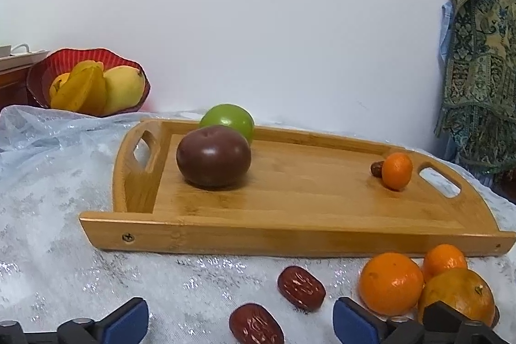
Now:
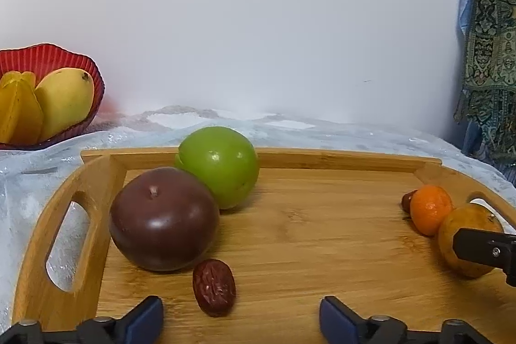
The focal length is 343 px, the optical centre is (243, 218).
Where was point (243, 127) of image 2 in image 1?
hidden
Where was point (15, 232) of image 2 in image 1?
[95, 156]
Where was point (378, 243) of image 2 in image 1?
[343, 181]
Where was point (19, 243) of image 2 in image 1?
[97, 162]
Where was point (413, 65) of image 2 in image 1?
[398, 87]
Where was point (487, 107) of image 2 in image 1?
[461, 121]
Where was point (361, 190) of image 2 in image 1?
[336, 158]
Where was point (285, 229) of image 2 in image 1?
[279, 167]
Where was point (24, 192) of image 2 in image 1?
[96, 141]
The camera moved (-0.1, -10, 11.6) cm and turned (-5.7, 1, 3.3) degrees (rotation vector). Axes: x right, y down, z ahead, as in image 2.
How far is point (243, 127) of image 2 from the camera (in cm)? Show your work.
In image 1: hidden, so can't triangulate
Depth ≈ 46.5 cm
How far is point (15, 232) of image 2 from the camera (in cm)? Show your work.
In image 1: (95, 156)
Lens distortion: too large to triangulate
Depth ≈ 21.6 cm
